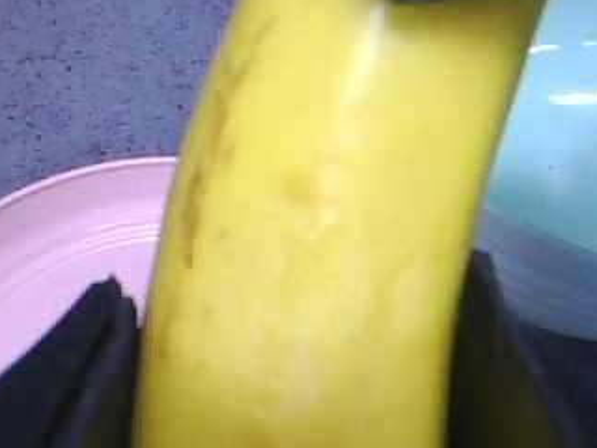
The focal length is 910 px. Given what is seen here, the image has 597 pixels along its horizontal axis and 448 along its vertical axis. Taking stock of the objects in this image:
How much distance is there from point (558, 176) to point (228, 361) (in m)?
0.321

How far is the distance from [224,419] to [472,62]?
0.161 feet

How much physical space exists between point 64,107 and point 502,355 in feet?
1.052

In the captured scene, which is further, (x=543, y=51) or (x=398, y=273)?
(x=543, y=51)

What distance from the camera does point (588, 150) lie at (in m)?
0.401

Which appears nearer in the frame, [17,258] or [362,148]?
[362,148]

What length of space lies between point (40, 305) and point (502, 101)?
248mm

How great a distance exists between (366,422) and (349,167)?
0.091 ft

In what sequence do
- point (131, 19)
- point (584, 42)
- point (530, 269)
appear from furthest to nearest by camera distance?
point (131, 19)
point (584, 42)
point (530, 269)

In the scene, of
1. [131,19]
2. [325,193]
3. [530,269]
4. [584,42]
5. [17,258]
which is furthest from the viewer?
[131,19]

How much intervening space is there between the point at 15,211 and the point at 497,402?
10.08 inches

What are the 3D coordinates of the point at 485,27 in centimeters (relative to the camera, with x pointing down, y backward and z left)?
(-2.3, -10.6, -2.2)

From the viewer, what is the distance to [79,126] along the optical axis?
1.270 feet

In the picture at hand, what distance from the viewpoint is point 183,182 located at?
0.110 m

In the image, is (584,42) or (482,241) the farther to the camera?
(584,42)

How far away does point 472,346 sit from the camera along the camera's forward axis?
112mm

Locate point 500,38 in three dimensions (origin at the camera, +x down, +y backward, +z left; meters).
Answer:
(-0.022, -0.108, -0.024)

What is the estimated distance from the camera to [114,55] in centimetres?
41.7

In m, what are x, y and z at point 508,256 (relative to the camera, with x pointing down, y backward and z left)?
(0.010, -0.270, -0.062)

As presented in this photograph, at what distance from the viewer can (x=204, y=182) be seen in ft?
0.346

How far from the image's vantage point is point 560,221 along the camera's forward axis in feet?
1.252

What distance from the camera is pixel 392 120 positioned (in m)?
0.102

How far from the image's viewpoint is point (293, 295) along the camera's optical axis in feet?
0.326
